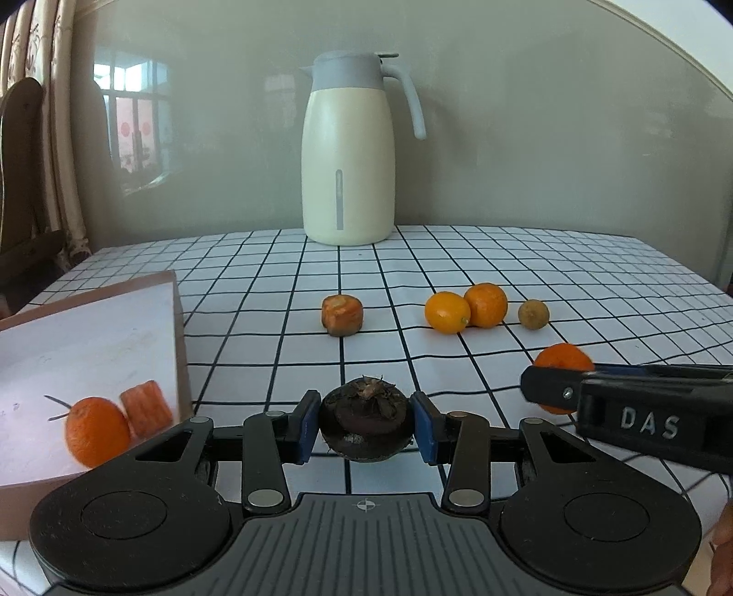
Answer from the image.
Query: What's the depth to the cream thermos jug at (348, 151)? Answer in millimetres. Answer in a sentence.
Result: The cream thermos jug at (348, 151) lies at roughly 401 millimetres from the camera.
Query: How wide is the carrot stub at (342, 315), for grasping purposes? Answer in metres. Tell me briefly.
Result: For the carrot stub at (342, 315), the width is 0.034 metres.
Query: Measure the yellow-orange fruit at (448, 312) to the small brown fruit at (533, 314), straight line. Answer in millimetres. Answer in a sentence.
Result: As the crow flies, the yellow-orange fruit at (448, 312) to the small brown fruit at (533, 314) is 77 millimetres.
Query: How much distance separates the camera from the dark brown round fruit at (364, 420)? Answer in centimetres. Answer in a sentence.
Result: Measured from the camera, the dark brown round fruit at (364, 420) is 12.4 centimetres away.
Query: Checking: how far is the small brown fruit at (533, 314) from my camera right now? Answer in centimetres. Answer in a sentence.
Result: The small brown fruit at (533, 314) is at a depth of 26.6 centimetres.
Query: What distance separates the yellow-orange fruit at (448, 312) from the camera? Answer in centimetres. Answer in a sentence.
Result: Measured from the camera, the yellow-orange fruit at (448, 312) is 26.1 centimetres away.
